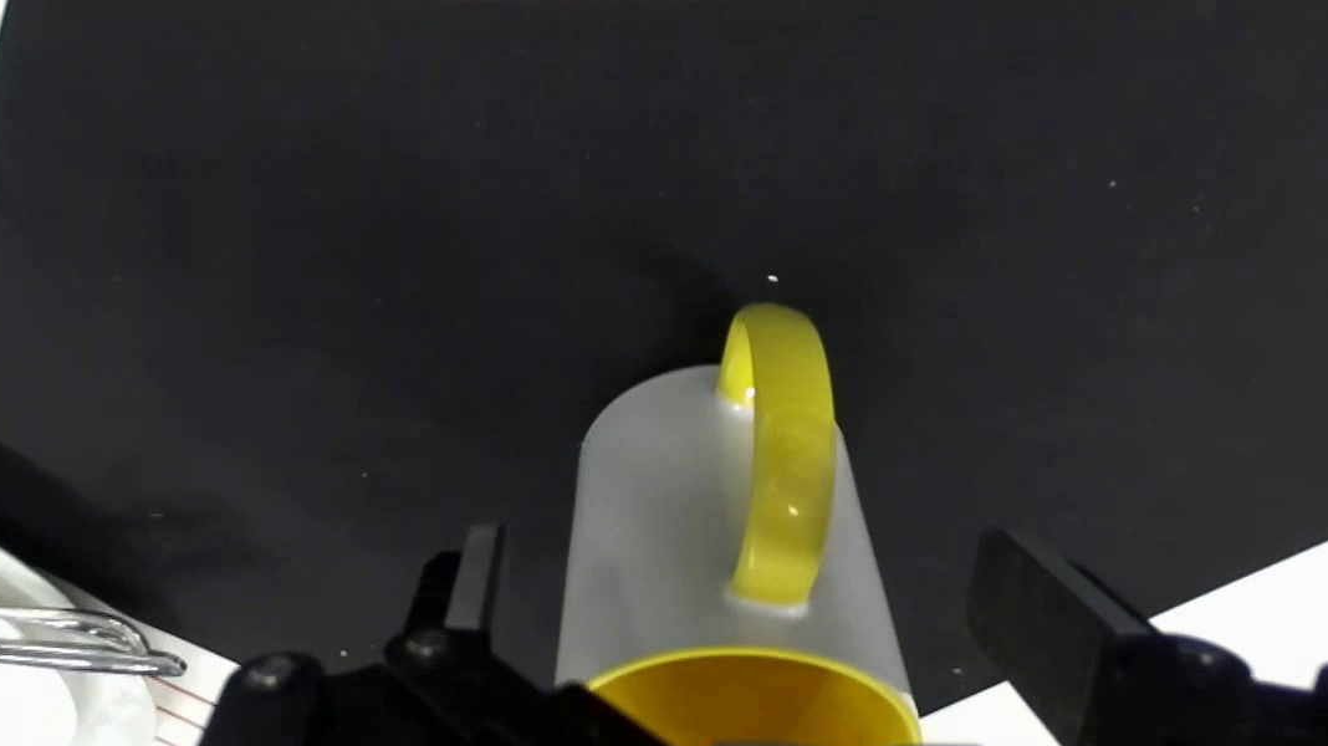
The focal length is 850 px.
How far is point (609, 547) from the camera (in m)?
0.203
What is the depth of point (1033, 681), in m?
0.137
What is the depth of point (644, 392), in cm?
23.7
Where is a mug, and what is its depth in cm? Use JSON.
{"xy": [725, 635], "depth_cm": 16.8}
